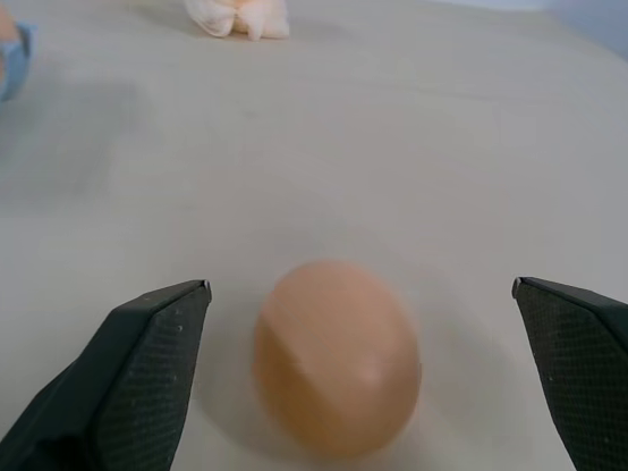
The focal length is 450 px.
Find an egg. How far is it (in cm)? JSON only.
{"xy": [337, 359], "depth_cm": 10.1}
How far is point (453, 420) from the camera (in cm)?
12.0
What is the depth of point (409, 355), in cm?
11.2
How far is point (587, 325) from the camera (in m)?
0.07
